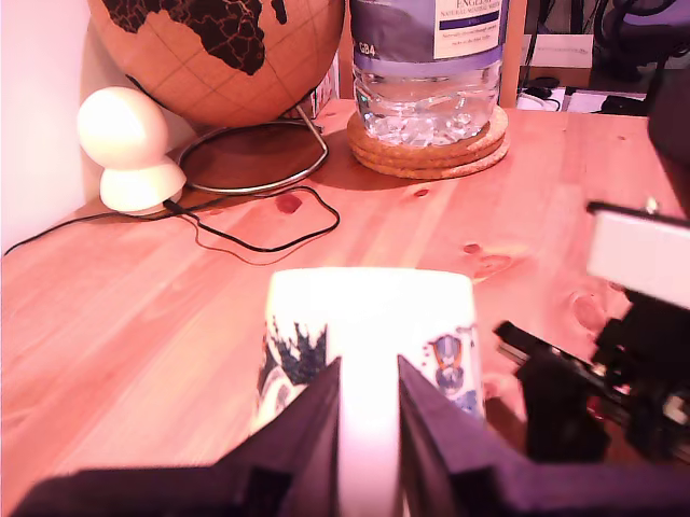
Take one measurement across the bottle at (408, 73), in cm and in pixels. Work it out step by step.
True size ≈ 14.6 cm
Edge pixels: (355, 73), (499, 73)
Size in the image = 499 − 355 = 144 px
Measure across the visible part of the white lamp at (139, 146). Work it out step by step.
True size ≈ 7.1 cm
Edge pixels: (96, 162), (167, 136)
Size in the image = √((167 − 96)² + (162 − 136)²) = 76 px
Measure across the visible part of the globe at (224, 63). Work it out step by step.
True size ≈ 20.4 cm
Edge pixels: (116, 63), (331, 63)
Size in the image = 331 − 116 = 215 px
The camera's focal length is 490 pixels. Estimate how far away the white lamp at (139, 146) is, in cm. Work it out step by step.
Depth = focal length × true size ÷ size in the image = 490 × 7.1 ÷ 76 = 45.8 cm
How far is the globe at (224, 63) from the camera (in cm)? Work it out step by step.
Depth = focal length × true size ÷ size in the image = 490 × 20.4 ÷ 215 = 46.5 cm
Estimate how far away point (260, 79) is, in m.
0.457
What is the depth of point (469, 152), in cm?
51.9
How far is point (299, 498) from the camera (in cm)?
8.1
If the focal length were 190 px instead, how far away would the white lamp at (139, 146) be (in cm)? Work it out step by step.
Depth = focal length × true size ÷ size in the image = 190 × 7.1 ÷ 76 = 17.8 cm
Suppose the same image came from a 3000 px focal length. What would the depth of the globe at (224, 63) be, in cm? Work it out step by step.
Depth = focal length × true size ÷ size in the image = 3000 × 20.4 ÷ 215 = 284.7 cm
